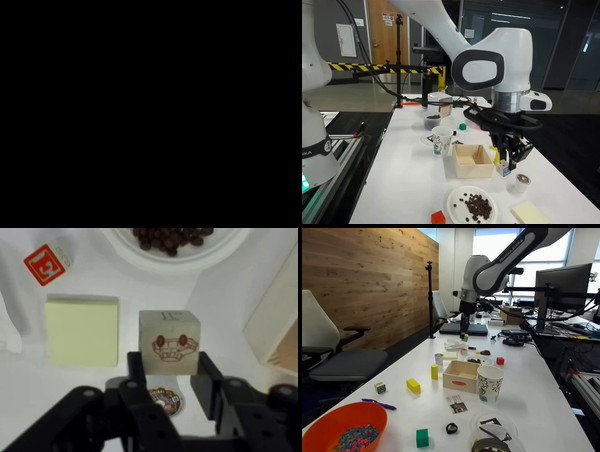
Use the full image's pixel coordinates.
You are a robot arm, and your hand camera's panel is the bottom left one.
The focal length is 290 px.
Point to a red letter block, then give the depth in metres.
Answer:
[44, 264], 0.255 metres

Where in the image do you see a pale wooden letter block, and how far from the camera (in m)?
(171, 348), 0.158 m

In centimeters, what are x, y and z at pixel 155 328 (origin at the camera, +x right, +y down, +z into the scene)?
(0.3, -0.6, 15.5)

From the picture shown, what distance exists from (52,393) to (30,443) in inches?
11.39

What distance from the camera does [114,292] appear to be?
30.0 cm

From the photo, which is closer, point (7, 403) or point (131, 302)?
point (131, 302)

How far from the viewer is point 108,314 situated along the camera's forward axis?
301 millimetres

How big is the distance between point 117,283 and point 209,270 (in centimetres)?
9.0

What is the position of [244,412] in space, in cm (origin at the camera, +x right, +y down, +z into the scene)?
(3.2, 2.4, 10.5)

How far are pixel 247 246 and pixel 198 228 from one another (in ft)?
0.159

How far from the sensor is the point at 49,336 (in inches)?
12.30

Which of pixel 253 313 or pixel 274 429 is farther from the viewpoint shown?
pixel 253 313

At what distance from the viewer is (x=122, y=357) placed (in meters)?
0.337

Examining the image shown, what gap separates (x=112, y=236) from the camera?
0.257 meters

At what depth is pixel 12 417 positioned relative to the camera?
386mm

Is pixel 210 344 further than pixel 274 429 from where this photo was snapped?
Yes

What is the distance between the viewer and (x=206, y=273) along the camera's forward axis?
290mm

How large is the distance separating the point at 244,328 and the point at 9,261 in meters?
0.252

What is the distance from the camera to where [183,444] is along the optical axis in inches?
3.43
